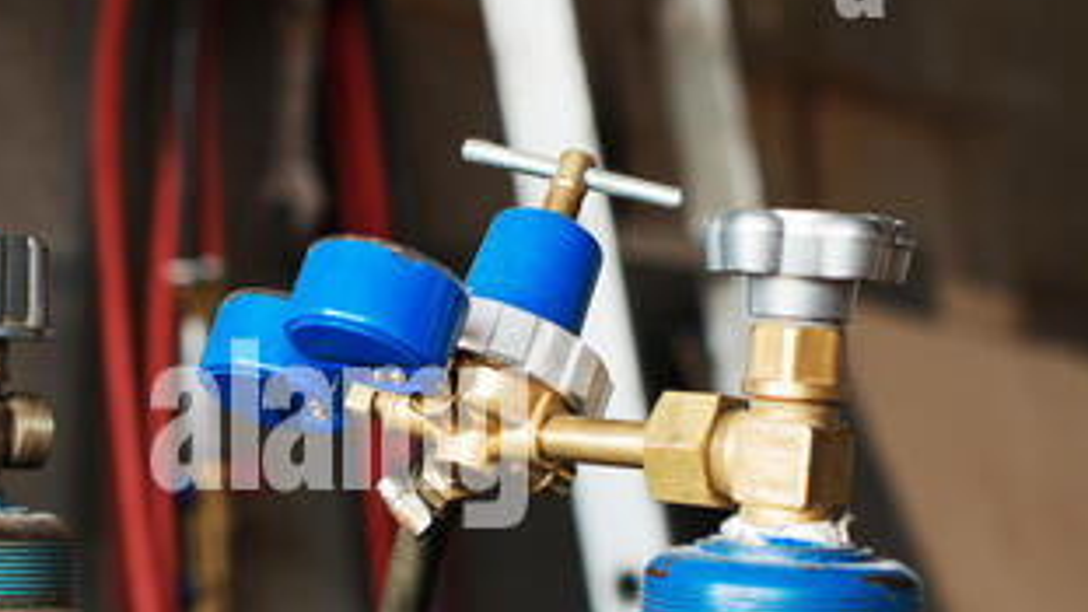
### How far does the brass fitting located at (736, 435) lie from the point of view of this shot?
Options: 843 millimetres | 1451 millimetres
843 millimetres

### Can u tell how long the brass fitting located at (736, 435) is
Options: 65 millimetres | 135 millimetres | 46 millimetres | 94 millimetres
94 millimetres

